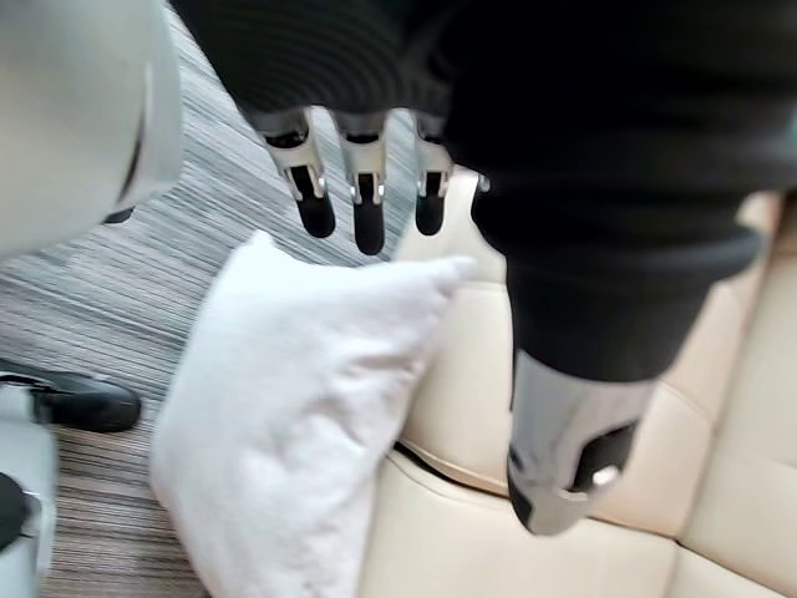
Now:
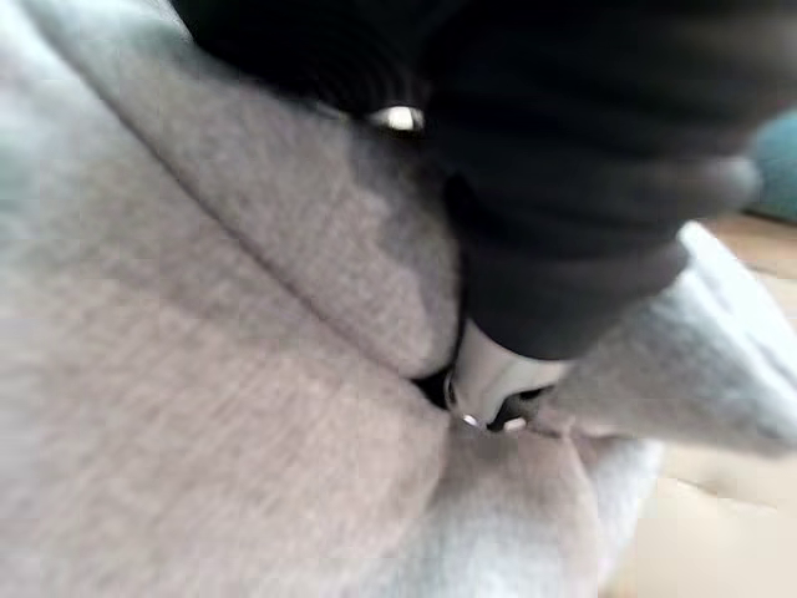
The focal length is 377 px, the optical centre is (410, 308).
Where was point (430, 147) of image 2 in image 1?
on the gripper
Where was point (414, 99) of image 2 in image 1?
on the gripper
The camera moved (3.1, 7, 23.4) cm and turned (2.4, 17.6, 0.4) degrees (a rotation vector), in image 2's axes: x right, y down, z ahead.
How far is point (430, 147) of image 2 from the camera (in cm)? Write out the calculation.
Same point in image 1: it moves with the camera, so can't triangulate
Depth by eye: about 6.3 cm
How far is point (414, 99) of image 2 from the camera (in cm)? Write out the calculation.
Same point in image 1: it moves with the camera, so can't triangulate
Depth by eye: about 6.6 cm
